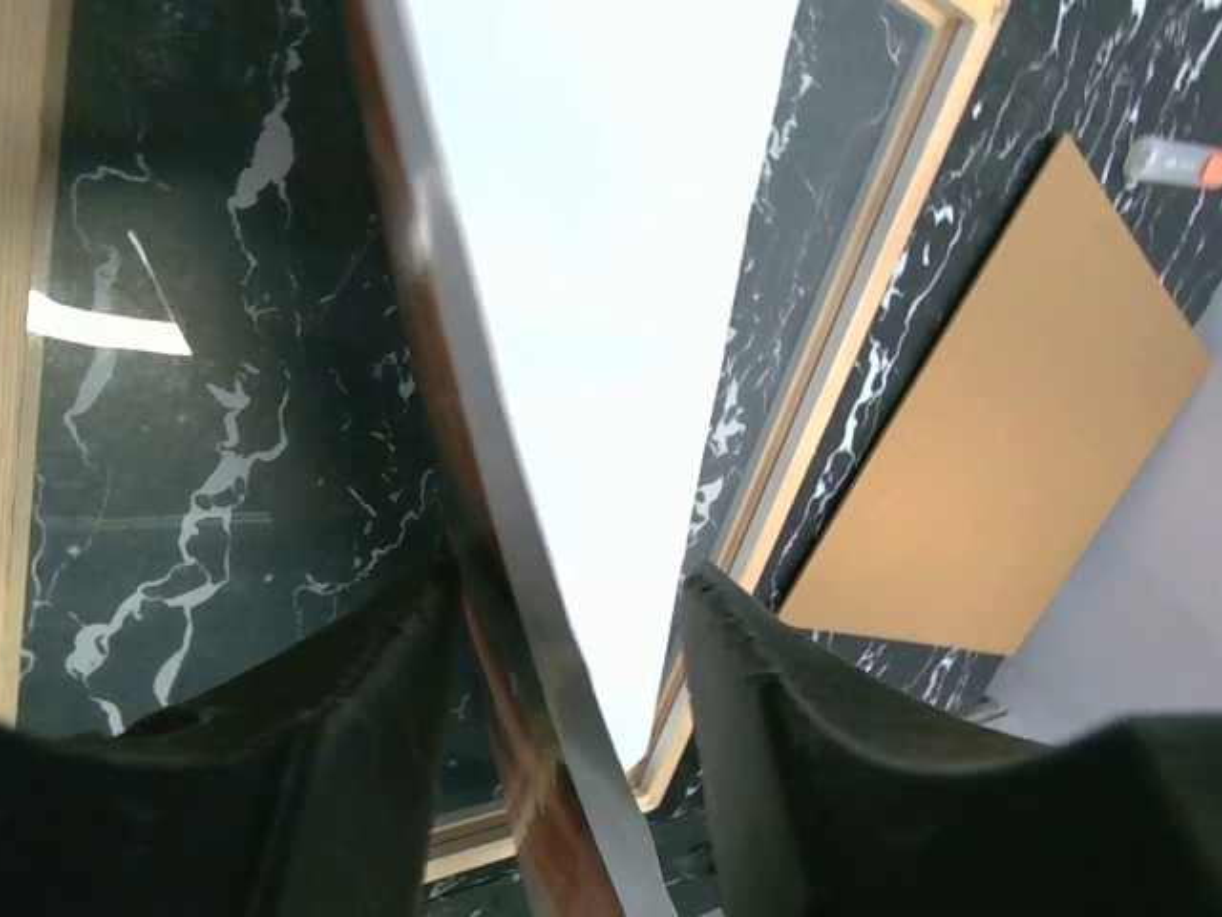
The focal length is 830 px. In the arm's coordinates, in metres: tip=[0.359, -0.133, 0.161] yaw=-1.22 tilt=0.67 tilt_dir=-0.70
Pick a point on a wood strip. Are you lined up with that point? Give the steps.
Wood strip: at (8, 113)
Spot straight below the gripper: (303, 313)
Gap right in the picture: about -0.059 m
Gap up in the picture: about 0.064 m
Picture right, in the arm's axes = (cos(yaw), sin(yaw)) = (cos(-1.22), sin(-1.22)) = (0.344, -0.939)
Picture up, in the arm's axes = (-sin(yaw), cos(yaw)) = (0.939, 0.344)
Move = gap right * picture right + gap up * picture up = -0.059 * (0.344, -0.939) + 0.064 * (0.939, 0.344) = (0.040, 0.077) m
Goal = tip + move = (0.359, -0.133) + (0.040, 0.077) = (0.399, -0.056) m
Length of the move = sqrt(0.040^2 + 0.077^2) = 0.087 m
Lined up (within 0.02 m)? 0.087 >= 0.02, so no
